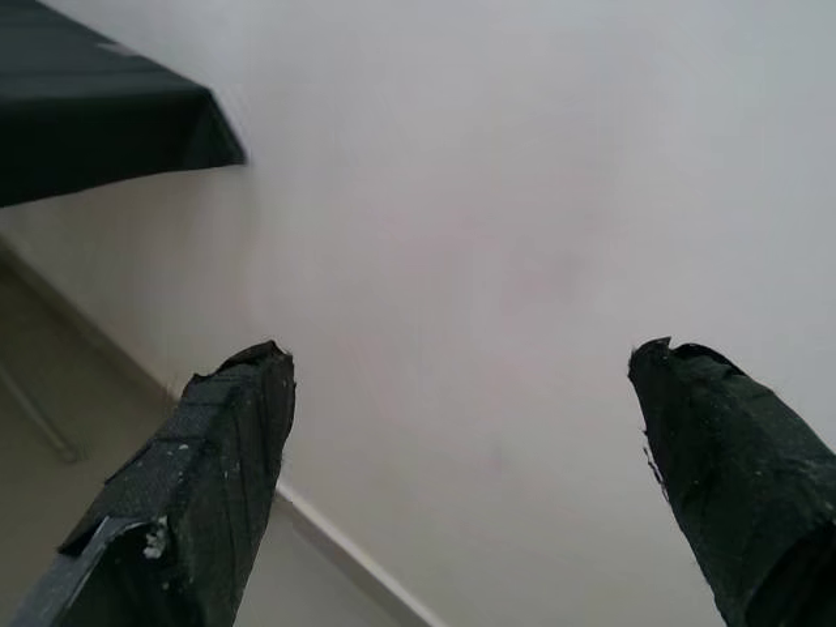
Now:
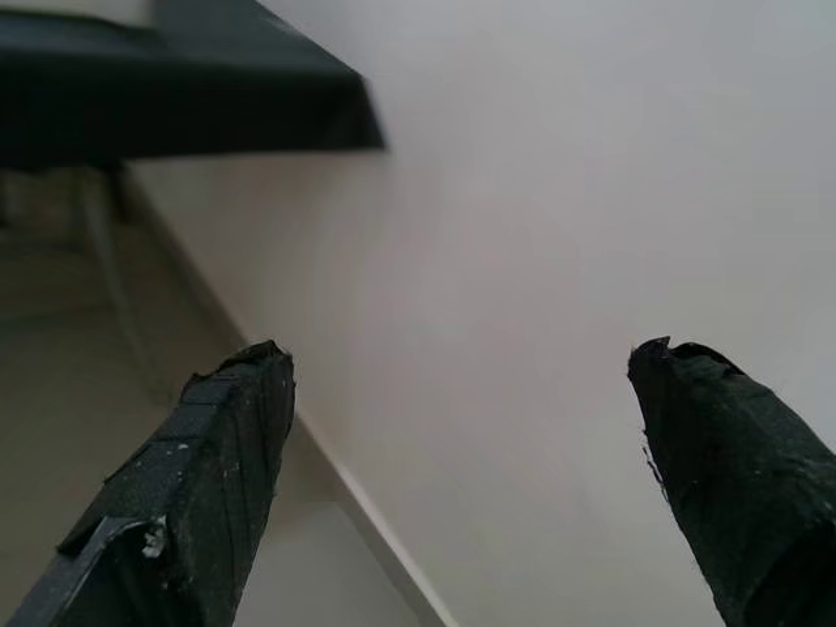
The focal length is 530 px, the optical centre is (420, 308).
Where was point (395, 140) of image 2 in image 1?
[253, 149]
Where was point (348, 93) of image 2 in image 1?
[198, 108]
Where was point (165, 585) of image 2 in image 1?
on the gripper
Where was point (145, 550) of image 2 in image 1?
on the gripper
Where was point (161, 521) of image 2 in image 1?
on the gripper
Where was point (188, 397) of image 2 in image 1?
on the gripper
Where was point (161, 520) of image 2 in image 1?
on the gripper
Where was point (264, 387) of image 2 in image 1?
on the gripper
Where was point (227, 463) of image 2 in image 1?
on the gripper
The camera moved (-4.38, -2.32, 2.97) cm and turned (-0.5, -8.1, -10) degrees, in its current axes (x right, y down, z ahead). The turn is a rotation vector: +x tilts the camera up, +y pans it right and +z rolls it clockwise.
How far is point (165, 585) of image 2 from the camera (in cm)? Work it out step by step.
In image 1: it moves with the camera, so can't triangulate
Depth: about 6.0 cm
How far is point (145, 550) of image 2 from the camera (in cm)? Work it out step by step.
In image 1: it moves with the camera, so can't triangulate
Depth: about 5.7 cm
